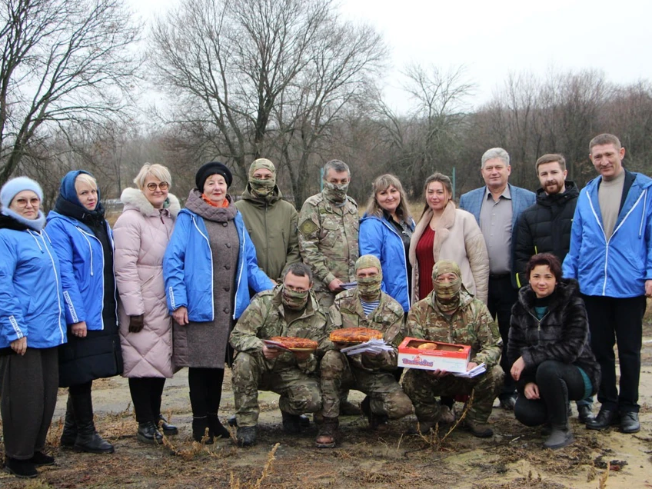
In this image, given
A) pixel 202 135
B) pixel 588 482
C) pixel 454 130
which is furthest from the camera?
pixel 454 130

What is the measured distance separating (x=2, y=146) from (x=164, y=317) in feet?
68.7

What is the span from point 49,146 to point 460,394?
20856 mm

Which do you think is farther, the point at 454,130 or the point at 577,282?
the point at 454,130

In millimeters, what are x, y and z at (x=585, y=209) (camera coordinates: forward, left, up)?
(4814, -2005, 270)

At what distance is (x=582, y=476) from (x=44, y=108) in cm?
2294

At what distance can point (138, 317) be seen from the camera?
14.7ft

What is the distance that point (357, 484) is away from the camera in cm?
377

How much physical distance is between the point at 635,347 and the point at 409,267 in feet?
6.15

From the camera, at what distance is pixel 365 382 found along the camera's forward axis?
4.76 metres

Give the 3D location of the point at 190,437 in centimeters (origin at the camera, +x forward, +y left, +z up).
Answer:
(482, 105, -148)

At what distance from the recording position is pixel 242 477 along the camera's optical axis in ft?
12.8

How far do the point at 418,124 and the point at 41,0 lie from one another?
27794 mm

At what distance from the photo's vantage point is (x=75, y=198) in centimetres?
432

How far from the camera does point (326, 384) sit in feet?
15.3

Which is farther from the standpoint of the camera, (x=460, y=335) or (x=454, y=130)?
(x=454, y=130)

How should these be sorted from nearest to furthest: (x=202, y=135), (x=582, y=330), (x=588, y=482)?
(x=588, y=482) → (x=582, y=330) → (x=202, y=135)

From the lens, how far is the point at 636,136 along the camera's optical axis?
3753 cm

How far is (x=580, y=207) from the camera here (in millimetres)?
4849

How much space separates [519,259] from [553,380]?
111 centimetres

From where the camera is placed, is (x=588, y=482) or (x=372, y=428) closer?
(x=588, y=482)

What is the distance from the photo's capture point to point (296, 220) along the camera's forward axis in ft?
17.4

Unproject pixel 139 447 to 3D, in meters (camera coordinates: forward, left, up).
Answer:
(4.60, 1.37, -1.49)
